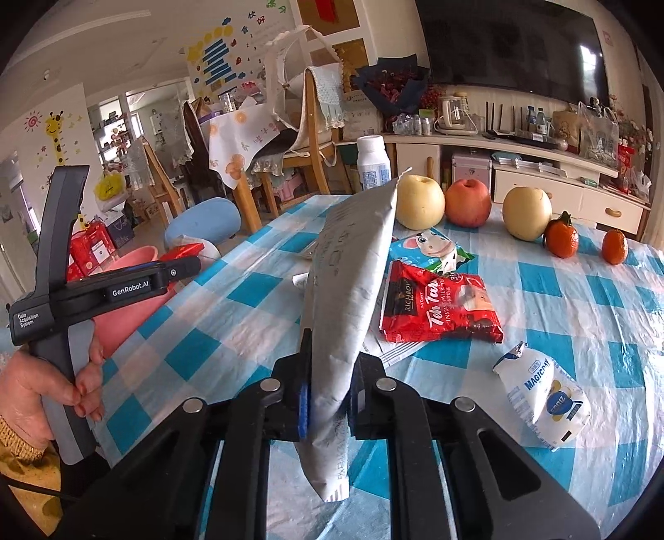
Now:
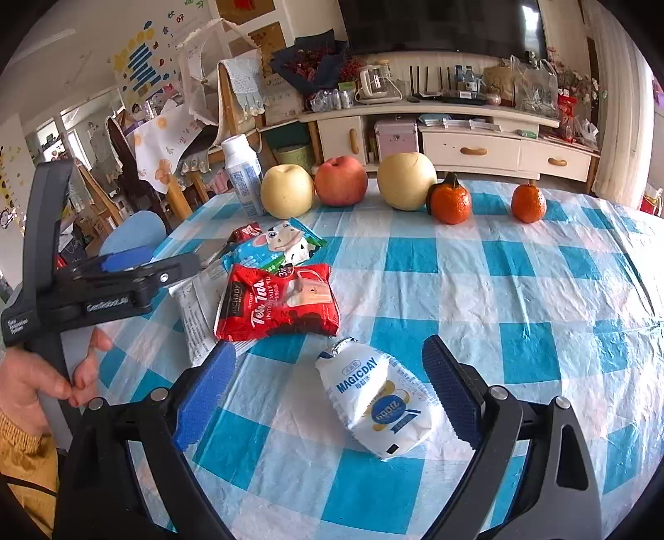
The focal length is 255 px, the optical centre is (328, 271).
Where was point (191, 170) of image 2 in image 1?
[262, 171]
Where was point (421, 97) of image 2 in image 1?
[495, 134]
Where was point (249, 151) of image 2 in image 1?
[386, 154]
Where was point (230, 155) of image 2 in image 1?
[366, 153]
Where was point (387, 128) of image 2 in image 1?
[463, 161]
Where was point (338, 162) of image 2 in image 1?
[471, 184]
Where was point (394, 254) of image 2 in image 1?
[526, 277]
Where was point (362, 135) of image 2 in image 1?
[439, 165]
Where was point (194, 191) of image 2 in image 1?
[259, 193]
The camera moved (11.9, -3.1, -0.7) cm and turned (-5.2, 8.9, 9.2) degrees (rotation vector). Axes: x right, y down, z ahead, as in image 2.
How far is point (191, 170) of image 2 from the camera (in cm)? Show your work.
Match in image 1: (262, 171)
Lens distortion: too large to triangulate
Depth by eye ≈ 130.3 cm
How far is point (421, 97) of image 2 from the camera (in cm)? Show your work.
Match in image 1: (495, 134)
Lens distortion: too large to triangulate
Depth by eye ≈ 109.9 cm
